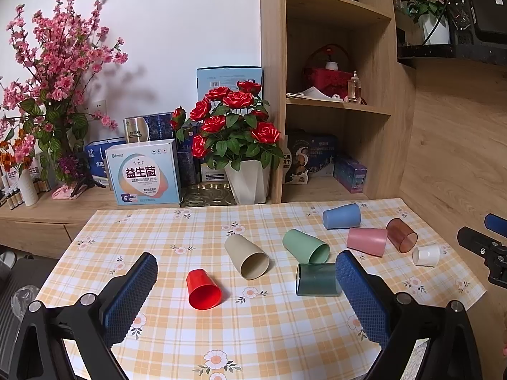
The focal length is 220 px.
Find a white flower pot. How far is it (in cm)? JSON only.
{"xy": [249, 183], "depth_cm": 73.5}
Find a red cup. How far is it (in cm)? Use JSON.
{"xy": [205, 295], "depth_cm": 40.4}
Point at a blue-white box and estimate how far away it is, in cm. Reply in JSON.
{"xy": [143, 170], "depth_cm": 75.5}
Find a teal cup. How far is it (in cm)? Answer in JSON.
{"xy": [307, 248], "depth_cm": 46.1}
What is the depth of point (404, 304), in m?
0.062
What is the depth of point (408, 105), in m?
0.623
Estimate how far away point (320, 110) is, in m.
0.968
